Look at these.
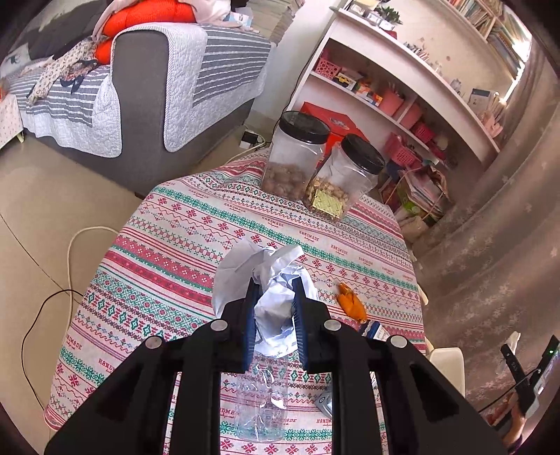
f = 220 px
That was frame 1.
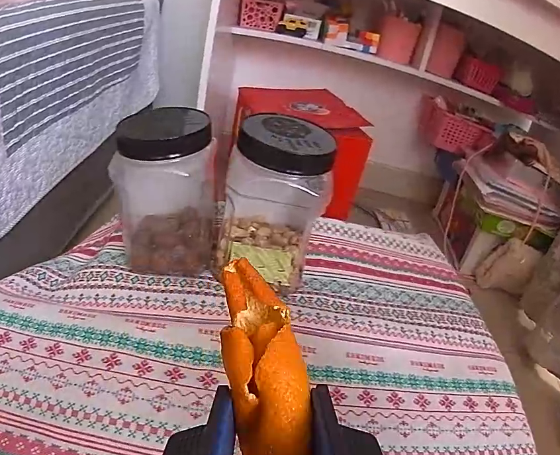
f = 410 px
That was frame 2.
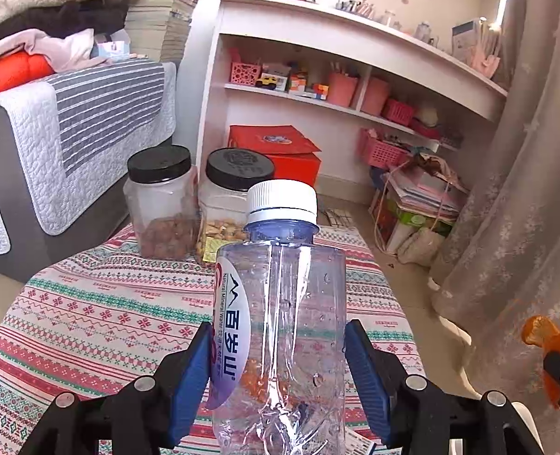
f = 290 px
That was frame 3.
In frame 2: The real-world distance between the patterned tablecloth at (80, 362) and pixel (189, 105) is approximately 99.7 cm.
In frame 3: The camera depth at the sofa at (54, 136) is 40.7 cm.
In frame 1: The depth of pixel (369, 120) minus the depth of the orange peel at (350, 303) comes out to 70.2 cm.
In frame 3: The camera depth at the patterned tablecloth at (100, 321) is 30.2 cm.
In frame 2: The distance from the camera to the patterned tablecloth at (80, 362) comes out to 30.7 cm.
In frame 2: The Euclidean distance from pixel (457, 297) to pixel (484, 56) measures 84.9 cm.
